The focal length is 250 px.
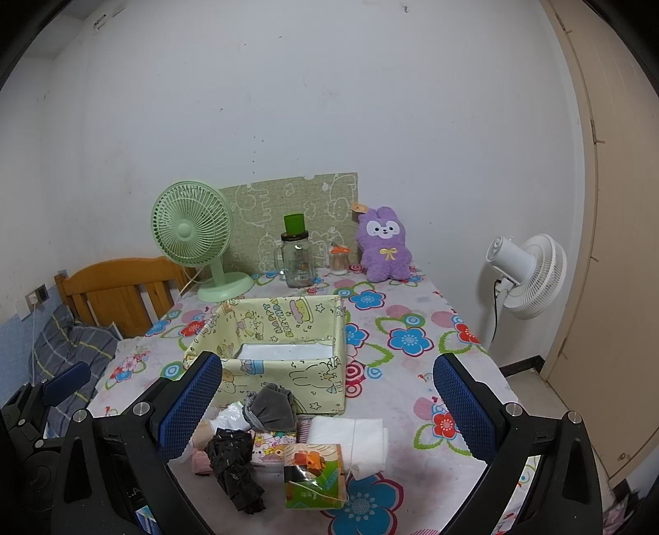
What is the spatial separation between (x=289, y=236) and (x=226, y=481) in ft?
1.741

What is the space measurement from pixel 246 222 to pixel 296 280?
0.261m

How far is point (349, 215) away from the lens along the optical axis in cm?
73.1

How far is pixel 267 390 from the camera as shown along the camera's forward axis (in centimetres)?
24.5

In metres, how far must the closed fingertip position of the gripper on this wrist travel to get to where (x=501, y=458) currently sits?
0.098

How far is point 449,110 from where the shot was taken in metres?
0.589

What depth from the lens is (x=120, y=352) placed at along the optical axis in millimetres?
547

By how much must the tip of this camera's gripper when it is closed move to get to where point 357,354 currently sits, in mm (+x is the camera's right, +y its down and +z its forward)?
(47, 82, 270)

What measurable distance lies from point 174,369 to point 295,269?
0.372 meters

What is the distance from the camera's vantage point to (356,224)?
0.742 m

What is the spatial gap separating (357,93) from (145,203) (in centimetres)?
77.1

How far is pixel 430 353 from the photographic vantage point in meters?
0.377

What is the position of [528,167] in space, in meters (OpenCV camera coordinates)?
(0.739, -0.421, 0.644)

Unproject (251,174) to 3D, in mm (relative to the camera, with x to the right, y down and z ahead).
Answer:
(-224, -315, 674)

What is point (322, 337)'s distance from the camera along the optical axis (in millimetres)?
407

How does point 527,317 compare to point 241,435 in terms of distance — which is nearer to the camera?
point 241,435

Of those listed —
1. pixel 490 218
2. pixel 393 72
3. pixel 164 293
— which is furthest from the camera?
pixel 164 293

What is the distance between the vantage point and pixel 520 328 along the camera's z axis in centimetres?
93.0

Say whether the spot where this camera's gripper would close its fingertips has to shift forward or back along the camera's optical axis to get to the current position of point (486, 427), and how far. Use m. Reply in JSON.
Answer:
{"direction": "back", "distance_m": 0.070}

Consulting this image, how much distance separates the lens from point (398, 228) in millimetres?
661

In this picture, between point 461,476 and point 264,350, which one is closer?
point 461,476

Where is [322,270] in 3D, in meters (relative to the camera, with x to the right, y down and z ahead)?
(-0.016, -0.034, 0.758)

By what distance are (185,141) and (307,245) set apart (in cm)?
52.7

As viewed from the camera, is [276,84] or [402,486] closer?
[402,486]

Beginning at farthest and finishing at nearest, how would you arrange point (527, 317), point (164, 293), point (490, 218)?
point (164, 293) > point (490, 218) > point (527, 317)

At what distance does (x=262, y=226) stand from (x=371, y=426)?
0.641 meters

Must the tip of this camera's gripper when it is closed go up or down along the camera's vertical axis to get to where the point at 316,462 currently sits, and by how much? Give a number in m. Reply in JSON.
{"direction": "down", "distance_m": 0.132}
